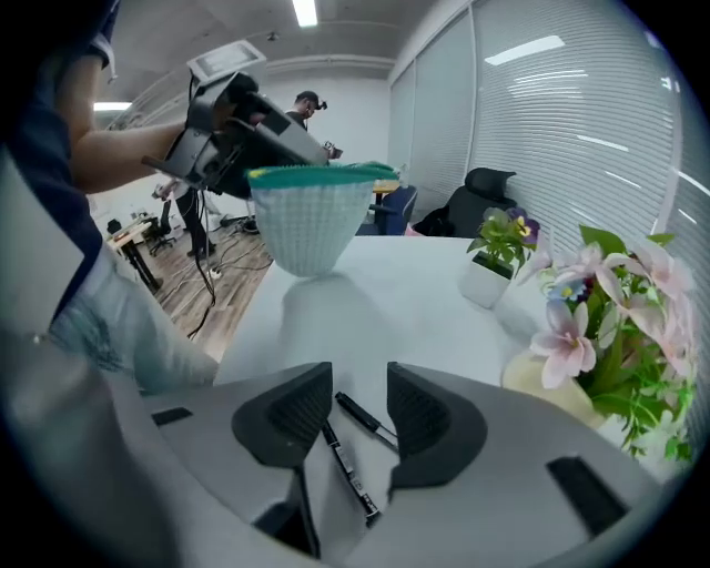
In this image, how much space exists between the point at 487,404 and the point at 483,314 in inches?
9.00

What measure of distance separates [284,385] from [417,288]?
246 millimetres

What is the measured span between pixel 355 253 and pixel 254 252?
207.6 centimetres

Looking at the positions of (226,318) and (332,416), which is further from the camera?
(226,318)

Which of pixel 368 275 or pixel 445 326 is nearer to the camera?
pixel 445 326

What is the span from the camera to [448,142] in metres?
1.023

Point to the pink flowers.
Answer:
(605, 322)

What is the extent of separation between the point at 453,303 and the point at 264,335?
275mm

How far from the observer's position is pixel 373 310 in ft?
0.763

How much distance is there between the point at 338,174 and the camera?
0.136 m

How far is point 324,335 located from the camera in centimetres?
19.6

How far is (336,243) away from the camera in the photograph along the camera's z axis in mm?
209

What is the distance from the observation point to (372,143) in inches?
94.05

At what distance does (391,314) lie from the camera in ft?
0.745

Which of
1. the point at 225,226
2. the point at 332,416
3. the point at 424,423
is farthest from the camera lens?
the point at 225,226

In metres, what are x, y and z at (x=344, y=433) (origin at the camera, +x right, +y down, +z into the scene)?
(-0.013, 0.133, 0.116)

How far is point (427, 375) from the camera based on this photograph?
82 millimetres

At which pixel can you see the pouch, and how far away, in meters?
(311, 222), 0.165 meters

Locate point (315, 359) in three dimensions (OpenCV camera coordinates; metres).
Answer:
(-0.047, 0.086, 0.169)
